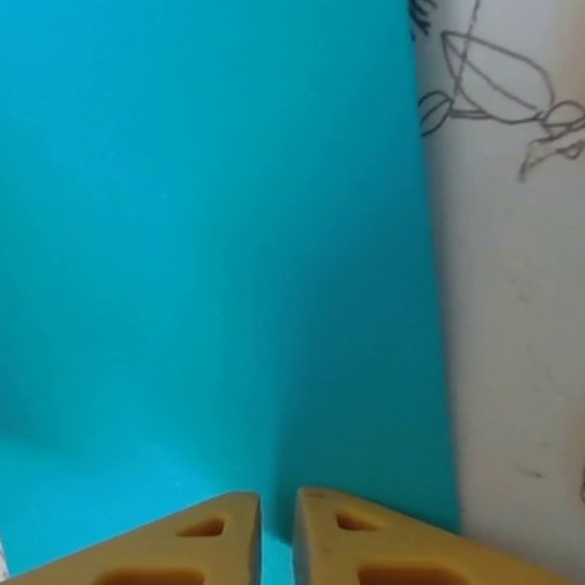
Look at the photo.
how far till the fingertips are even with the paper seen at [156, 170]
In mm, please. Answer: Approximately 17 mm
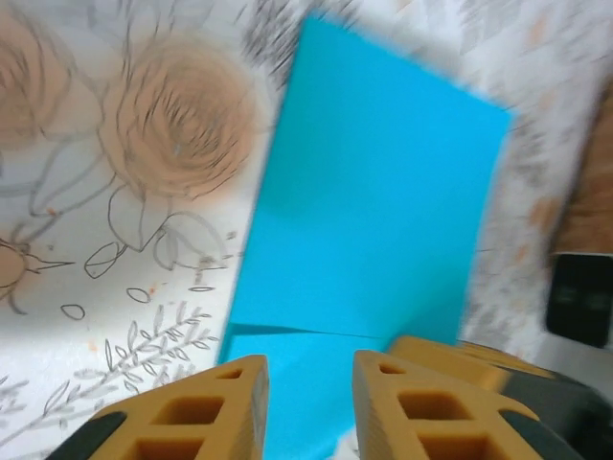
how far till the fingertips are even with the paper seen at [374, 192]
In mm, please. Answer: Approximately 63 mm
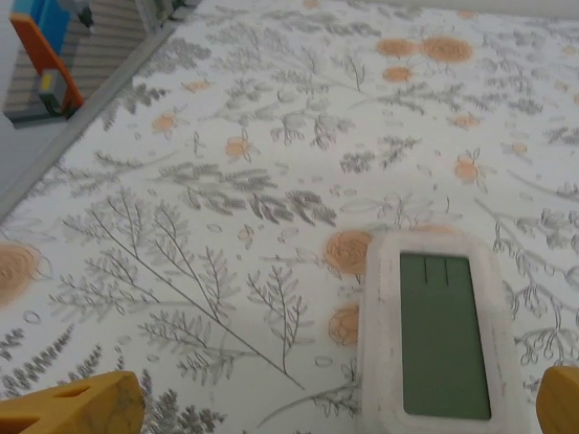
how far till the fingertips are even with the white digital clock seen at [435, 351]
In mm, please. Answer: Approximately 43 mm
